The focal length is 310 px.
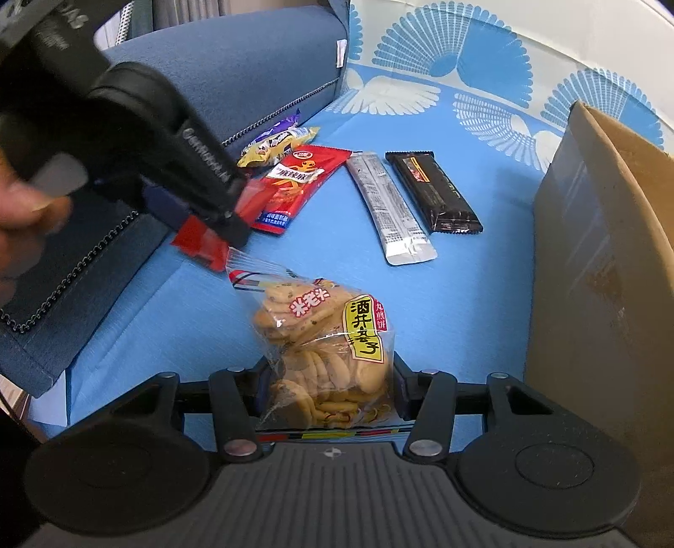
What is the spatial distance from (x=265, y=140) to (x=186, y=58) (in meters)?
0.122

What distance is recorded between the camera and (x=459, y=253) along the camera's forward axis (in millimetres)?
243

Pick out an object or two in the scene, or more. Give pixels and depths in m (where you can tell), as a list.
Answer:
- clear cracker bag (324, 350)
- cardboard box (598, 261): 0.119 m

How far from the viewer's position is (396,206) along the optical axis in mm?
263

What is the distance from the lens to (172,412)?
0.068 meters

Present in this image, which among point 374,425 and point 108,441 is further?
point 374,425

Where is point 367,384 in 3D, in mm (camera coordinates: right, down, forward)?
(12, 36, 108)

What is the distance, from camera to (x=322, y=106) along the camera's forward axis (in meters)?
0.444

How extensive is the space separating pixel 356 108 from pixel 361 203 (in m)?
0.251

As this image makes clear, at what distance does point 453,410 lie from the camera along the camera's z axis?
0.229ft

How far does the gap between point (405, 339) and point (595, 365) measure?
0.119 meters

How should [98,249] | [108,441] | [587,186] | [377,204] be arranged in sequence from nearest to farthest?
[108,441]
[587,186]
[98,249]
[377,204]

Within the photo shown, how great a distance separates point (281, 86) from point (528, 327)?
1.219ft

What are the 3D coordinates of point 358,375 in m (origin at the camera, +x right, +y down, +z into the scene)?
(0.009, 0.033, 0.109)

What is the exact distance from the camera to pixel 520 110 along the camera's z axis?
1.300 feet

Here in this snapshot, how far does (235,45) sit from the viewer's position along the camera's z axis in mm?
249

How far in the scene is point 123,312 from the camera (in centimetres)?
20.7
